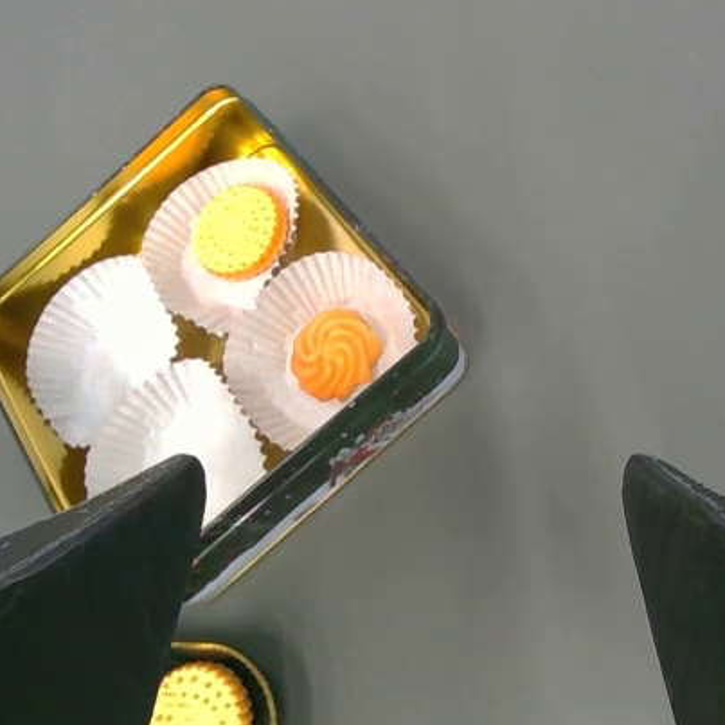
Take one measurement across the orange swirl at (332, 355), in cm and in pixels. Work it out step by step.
Physical size ~ 4.0 cm
Edges: (299, 382), (370, 327)
Size in the image = sqrt((370 - 299)**2 + (382 - 327)**2) = 90 px
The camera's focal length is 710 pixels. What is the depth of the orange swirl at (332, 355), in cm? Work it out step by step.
Distance from the camera = focal length * physical size / size in the image = 710 * 4.0 / 90 = 31.6 cm
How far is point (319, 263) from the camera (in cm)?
31.3
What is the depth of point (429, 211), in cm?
33.6
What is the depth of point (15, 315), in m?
0.34
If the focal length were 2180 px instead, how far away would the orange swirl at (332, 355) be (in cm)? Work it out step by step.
Distance from the camera = focal length * physical size / size in the image = 2180 * 4.0 / 90 = 96.9 cm
